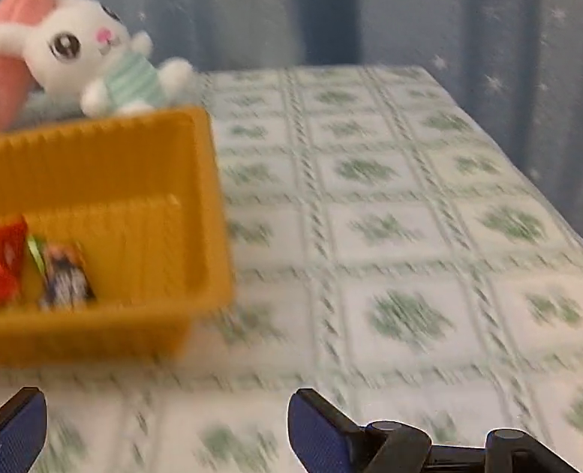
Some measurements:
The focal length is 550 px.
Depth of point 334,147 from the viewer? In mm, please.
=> around 517mm
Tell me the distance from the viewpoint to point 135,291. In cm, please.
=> around 35.2cm
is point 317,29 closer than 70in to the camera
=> yes
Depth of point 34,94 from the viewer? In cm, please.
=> around 67.3cm
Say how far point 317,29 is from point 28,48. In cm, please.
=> around 40.7cm
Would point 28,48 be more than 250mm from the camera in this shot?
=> yes
